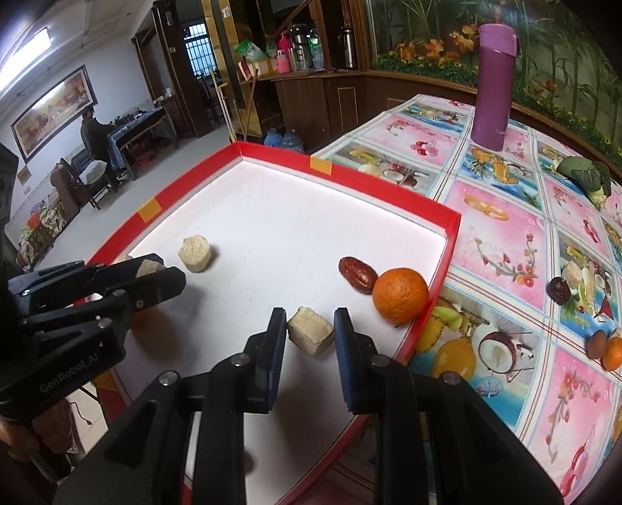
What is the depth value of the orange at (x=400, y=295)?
119 millimetres
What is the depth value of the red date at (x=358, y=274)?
148 millimetres
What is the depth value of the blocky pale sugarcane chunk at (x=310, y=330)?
117 millimetres
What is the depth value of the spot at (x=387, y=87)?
1019 millimetres
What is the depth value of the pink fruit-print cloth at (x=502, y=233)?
171 millimetres
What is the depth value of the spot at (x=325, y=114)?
1257 millimetres
